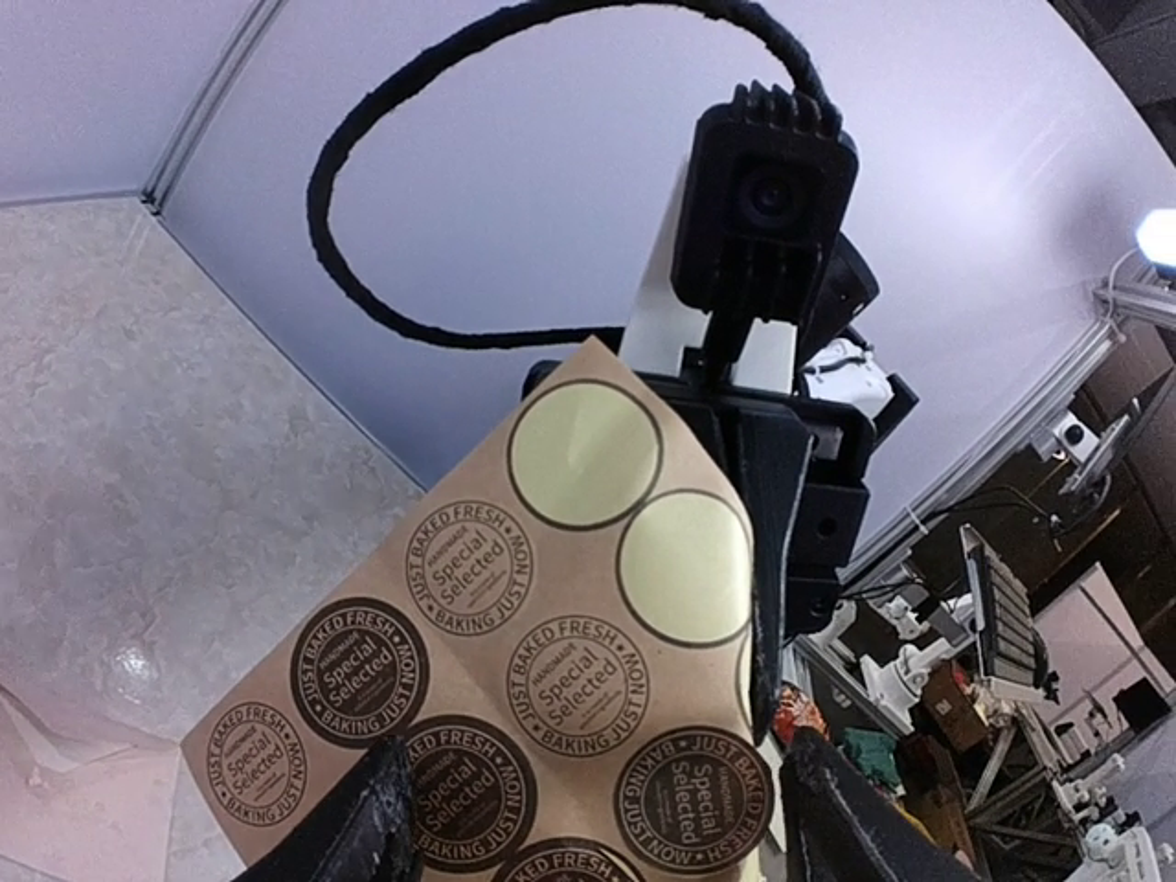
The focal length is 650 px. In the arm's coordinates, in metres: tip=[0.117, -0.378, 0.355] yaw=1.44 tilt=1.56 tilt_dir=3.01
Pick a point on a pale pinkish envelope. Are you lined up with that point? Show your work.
Pale pinkish envelope: pixel (87, 781)
Going straight down, the gripper lands at: (598, 763)
Offset right in the picture: about -0.088 m
Offset up in the picture: about 0.083 m, after correcting for the viewing angle (in raw pixels, the point is below the landing spot)
Picture right, in the arm's axes = (cos(yaw), sin(yaw)) = (cos(1.44), sin(1.44)) = (0.130, 0.991)
Picture up, in the arm's axes = (-sin(yaw), cos(yaw)) = (-0.991, 0.130)
Move = offset right * picture right + offset up * picture up = -0.088 * (0.130, 0.991) + 0.083 * (-0.991, 0.130) = (-0.094, -0.076) m
New position = tip + move = (0.117, -0.378) + (-0.094, -0.076) = (0.023, -0.454) m
Distance to move = sqrt((-0.094)^2 + (-0.076)^2) = 0.121 m
Lined up (within 0.02 m)? 0.121 >= 0.02, so no
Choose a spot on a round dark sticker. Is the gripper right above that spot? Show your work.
Round dark sticker: pixel (357, 662)
Going straight down, the gripper lands at: (598, 763)
Offset right in the picture: about -0.036 m
Offset up in the picture: about 0.013 m
Picture right, in the arm's axes = (cos(yaw), sin(yaw)) = (cos(1.44), sin(1.44)) = (0.130, 0.991)
Picture up, in the arm's axes = (-sin(yaw), cos(yaw)) = (-0.991, 0.130)
Move = offset right * picture right + offset up * picture up = -0.036 * (0.130, 0.991) + 0.013 * (-0.991, 0.130) = (-0.018, -0.034) m
New position = tip + move = (0.117, -0.378) + (-0.018, -0.034) = (0.099, -0.412) m
Distance to move = sqrt((-0.018)^2 + (-0.034)^2) = 0.038 m
Lined up (within 0.02 m)? 0.038 >= 0.02, so no
